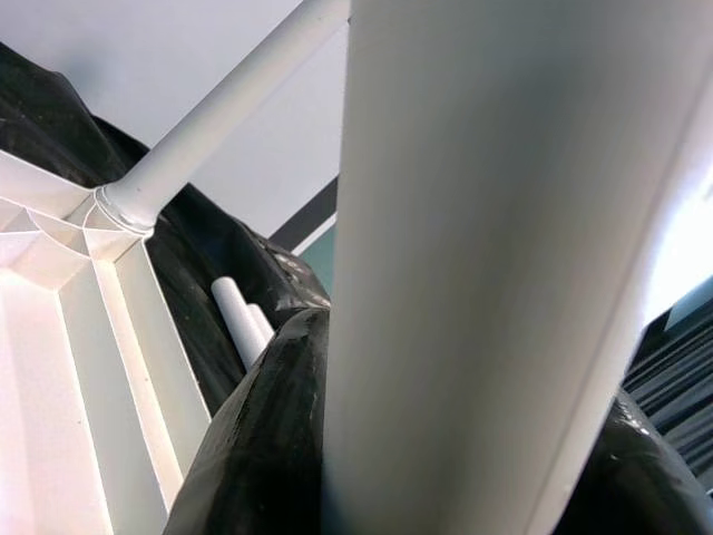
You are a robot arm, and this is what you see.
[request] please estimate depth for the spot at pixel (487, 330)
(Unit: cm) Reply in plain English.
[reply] Along the camera's viewing axis, the spot at pixel (487, 330) is 5.4 centimetres out.
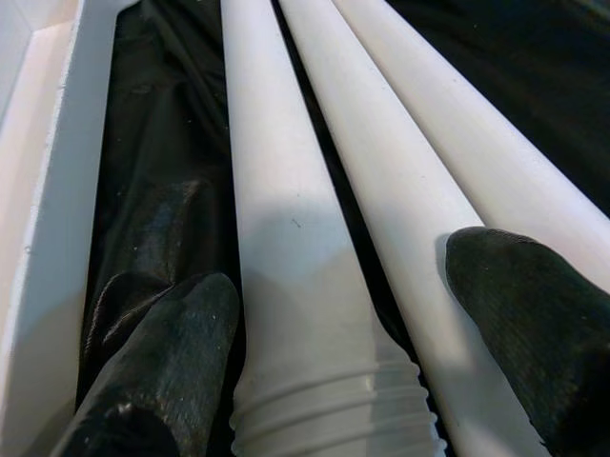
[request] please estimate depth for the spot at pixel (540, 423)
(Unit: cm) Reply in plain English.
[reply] Along the camera's viewing axis, the spot at pixel (540, 423) is 6.3 centimetres out.
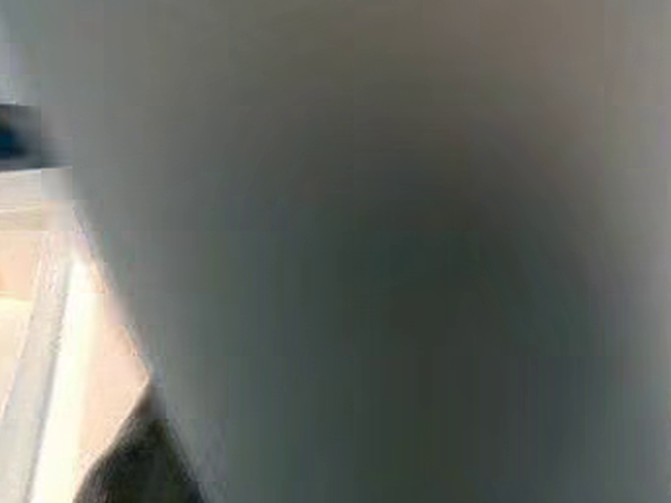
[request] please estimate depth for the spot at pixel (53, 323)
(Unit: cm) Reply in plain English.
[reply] Along the camera's viewing axis, the spot at pixel (53, 323) is 29.7 centimetres out.
